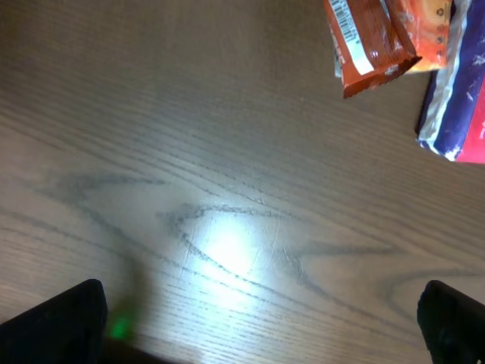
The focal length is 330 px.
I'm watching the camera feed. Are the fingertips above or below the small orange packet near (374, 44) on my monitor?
Below.
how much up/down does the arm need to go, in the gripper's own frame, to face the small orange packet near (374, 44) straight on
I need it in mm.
Up 60 millimeters.
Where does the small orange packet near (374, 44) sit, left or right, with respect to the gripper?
Right.
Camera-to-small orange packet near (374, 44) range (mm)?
Roughly 200 millimeters.
